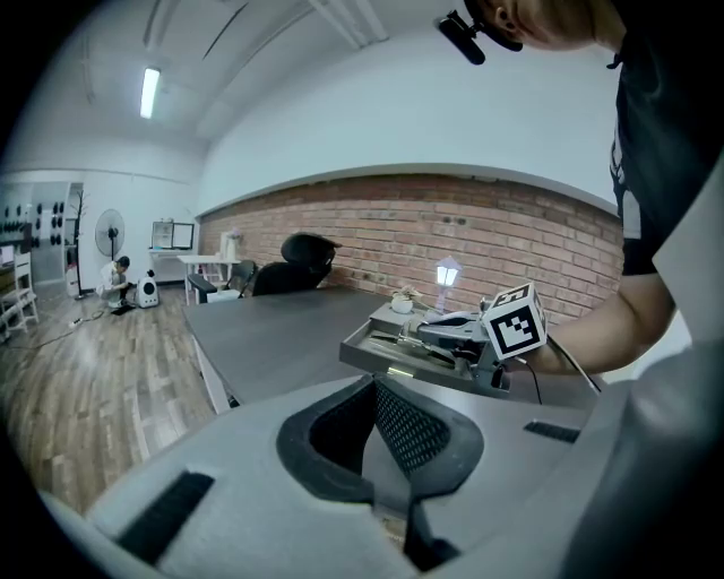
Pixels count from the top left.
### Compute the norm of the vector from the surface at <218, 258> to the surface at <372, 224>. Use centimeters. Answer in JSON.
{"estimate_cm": 169.0}

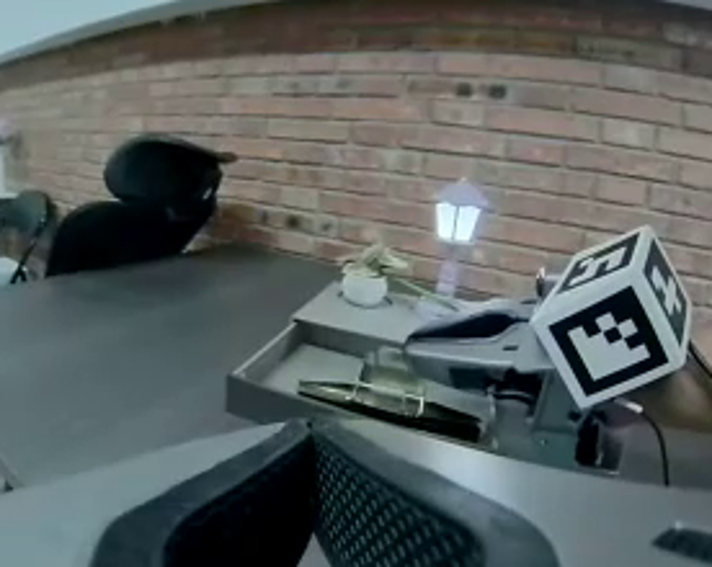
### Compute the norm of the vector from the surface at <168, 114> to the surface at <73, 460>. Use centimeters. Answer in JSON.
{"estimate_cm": 110.2}

